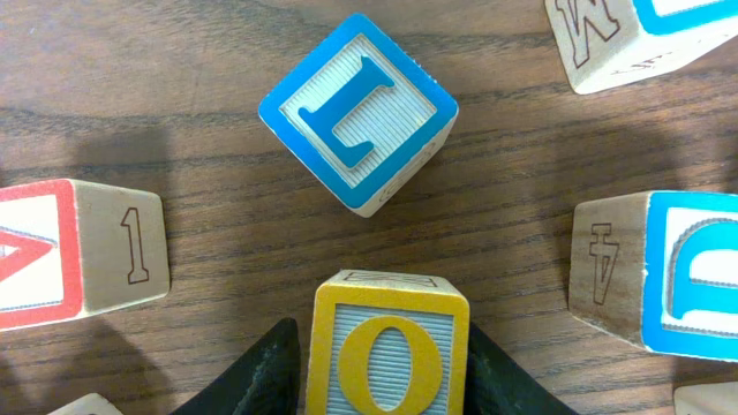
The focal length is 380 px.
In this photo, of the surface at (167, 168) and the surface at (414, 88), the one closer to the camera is the surface at (414, 88).
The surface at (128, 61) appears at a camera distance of 11.1 cm.
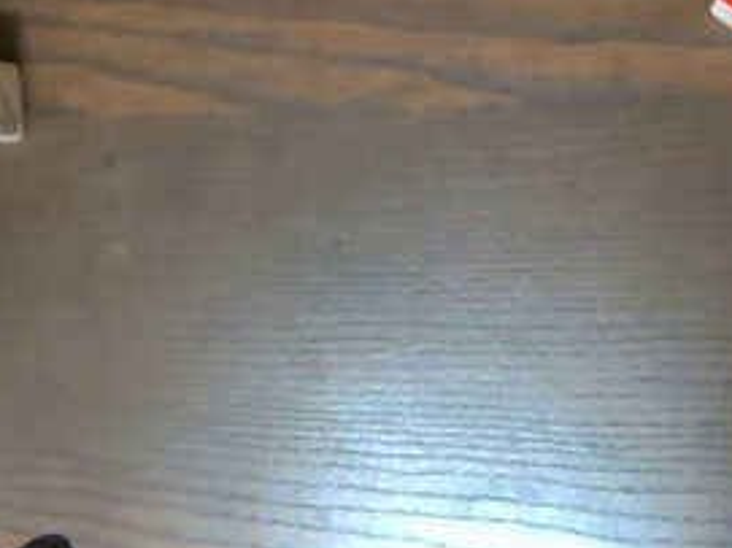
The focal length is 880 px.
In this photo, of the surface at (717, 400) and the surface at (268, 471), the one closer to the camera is the surface at (717, 400).
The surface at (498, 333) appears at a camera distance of 32.8 cm.
